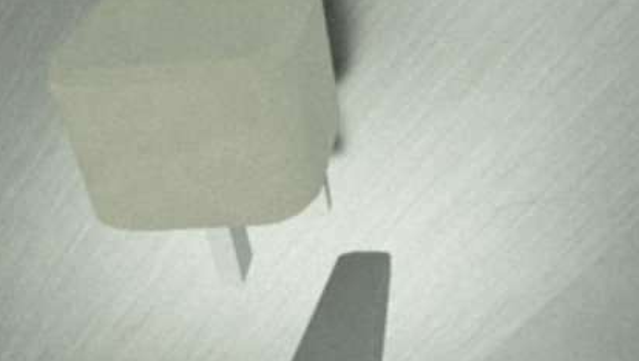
Pixel (x=135, y=74) and the charger at (x=202, y=105) sit about 0.01 m from each other.
Along the camera's viewing axis, pixel (x=298, y=337) is 0.21 m out.
The camera depth at pixel (x=135, y=74) is 0.13 m.
Taking depth into account, pixel (x=453, y=31) and pixel (x=42, y=272) are 0.11 m apart.
Along the camera's viewing axis, the charger at (x=202, y=105) is 0.13 m out.
Straight-line distance, pixel (x=13, y=139) to pixel (x=278, y=198): 0.07 m.
distance from pixel (x=573, y=121) to pixel (x=298, y=337) is roughly 0.08 m
